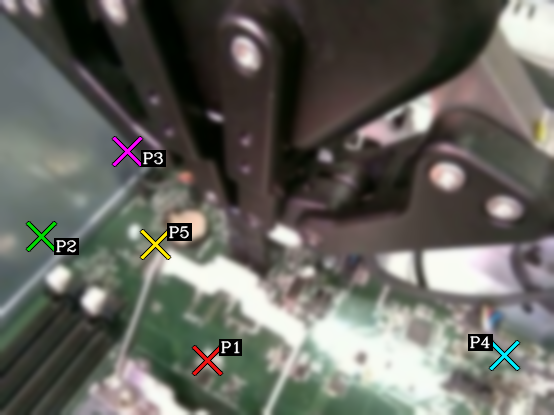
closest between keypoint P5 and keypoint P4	keypoint P4
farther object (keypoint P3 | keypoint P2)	keypoint P3
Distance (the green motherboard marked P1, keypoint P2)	9.1 cm
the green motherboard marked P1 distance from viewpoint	16.9 cm
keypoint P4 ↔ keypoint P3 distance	20.4 cm
